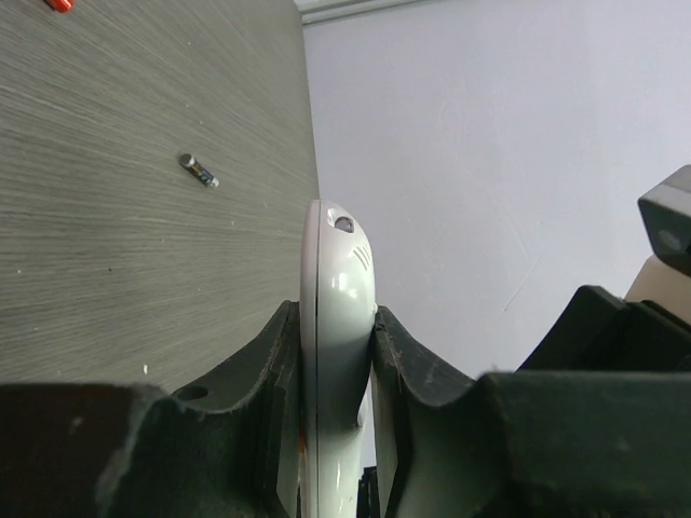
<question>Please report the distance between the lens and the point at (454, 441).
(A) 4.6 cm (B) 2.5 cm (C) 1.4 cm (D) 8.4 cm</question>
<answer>(A) 4.6 cm</answer>
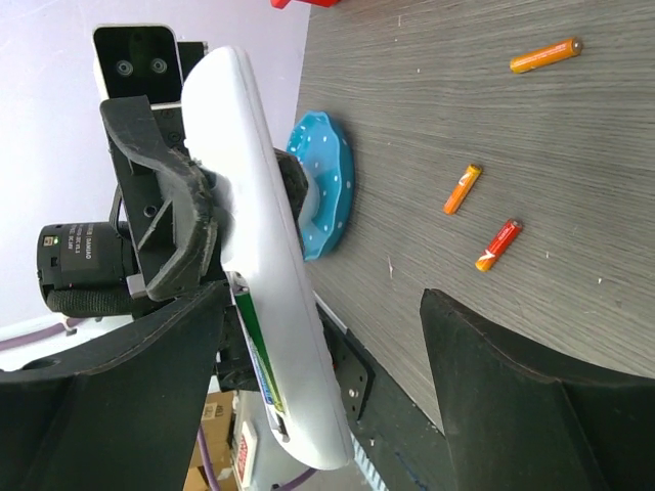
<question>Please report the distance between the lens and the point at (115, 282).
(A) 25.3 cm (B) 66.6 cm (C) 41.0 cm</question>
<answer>(A) 25.3 cm</answer>
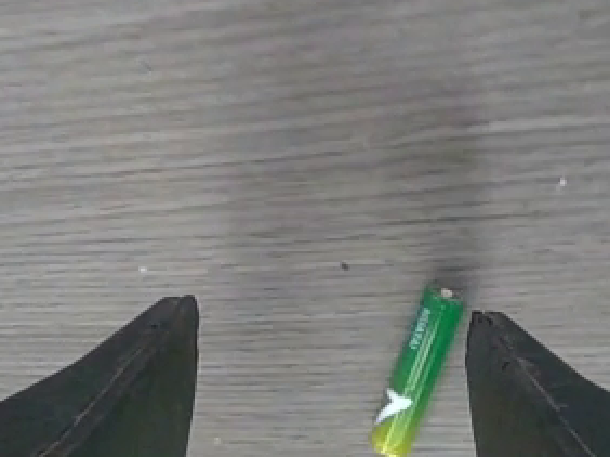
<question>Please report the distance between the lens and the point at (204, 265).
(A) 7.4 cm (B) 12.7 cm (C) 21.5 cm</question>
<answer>(C) 21.5 cm</answer>
